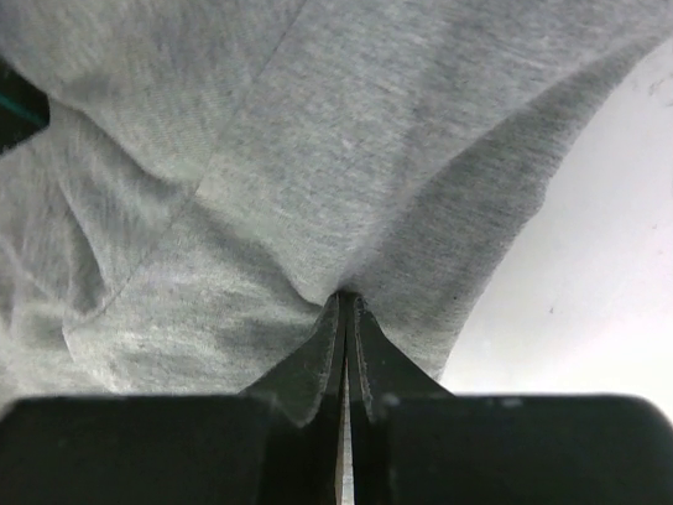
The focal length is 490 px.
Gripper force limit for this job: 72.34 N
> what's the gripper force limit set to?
The gripper force limit is 72.34 N.
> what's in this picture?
A close-up of crumpled grey fabric on a white surface, with dark gripper fingers pinching or touching a fold of it at the bottom.
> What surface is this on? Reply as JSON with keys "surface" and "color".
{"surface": "plain, smooth-looking surface", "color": "white"}
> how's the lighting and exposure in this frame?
It's brightly lit, with the pale area at the right close to washed out.
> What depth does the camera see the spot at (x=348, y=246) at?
13.4 centimeters
